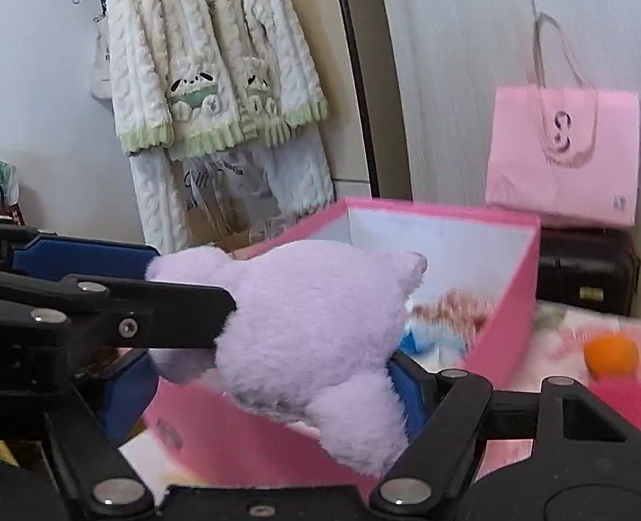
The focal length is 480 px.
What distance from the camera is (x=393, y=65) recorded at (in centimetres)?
125.7

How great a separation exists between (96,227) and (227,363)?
1620 millimetres

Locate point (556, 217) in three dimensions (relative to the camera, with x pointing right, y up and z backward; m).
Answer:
(0.460, 0.079, -0.863)

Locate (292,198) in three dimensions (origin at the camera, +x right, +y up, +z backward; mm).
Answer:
(-82, 182, -1424)

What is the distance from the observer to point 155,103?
98.7 centimetres

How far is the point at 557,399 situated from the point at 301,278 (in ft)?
0.240

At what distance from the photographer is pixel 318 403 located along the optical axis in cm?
11.6

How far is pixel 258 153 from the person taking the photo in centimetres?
148.8

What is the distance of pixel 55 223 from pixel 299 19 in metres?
1.017

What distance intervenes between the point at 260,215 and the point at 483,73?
0.942 m

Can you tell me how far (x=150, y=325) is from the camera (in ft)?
0.374

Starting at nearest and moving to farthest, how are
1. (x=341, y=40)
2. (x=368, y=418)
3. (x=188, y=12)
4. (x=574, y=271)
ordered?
(x=368, y=418)
(x=574, y=271)
(x=188, y=12)
(x=341, y=40)

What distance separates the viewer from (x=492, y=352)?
282mm

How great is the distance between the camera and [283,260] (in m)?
0.137

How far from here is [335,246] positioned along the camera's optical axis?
14.4 centimetres

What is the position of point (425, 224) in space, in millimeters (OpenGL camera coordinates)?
(99, 33, -451)

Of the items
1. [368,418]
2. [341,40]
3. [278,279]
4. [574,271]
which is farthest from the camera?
[341,40]

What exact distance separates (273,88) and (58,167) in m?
0.776

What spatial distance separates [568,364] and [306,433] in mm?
276

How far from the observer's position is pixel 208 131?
1.085 metres

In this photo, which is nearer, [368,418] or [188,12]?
[368,418]

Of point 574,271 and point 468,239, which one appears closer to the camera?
point 468,239

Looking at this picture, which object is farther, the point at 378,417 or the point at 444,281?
the point at 444,281
